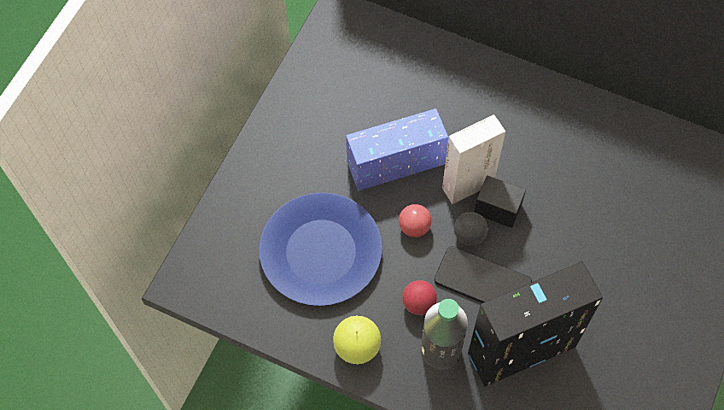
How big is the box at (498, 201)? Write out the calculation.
Physical size ≈ 7.1 cm
Edges: (479, 194), (519, 209)
Apparent size = √((519 − 479)² + (209 − 194)²) = 43 px
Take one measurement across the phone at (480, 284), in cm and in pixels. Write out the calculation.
Physical size ≈ 7.0 cm
Edges: (475, 299), (490, 261)
Apparent size = √((490 − 475)² + (299 − 261)²) = 41 px
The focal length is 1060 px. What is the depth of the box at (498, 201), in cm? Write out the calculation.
Distance from the camera = focal length × physical size / apparent size = 1060 × 7.1 / 43 = 175.0 cm
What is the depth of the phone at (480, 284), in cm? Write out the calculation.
Distance from the camera = focal length × physical size / apparent size = 1060 × 7.0 / 41 = 181.0 cm
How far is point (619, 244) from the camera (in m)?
1.809
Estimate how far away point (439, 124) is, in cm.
180.1
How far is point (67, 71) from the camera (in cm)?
146.8
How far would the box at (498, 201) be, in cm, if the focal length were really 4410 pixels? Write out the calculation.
Distance from the camera = focal length × physical size / apparent size = 4410 × 7.1 / 43 = 728.2 cm
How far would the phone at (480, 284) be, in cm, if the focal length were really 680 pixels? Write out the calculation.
Distance from the camera = focal length × physical size / apparent size = 680 × 7.0 / 41 = 116.1 cm
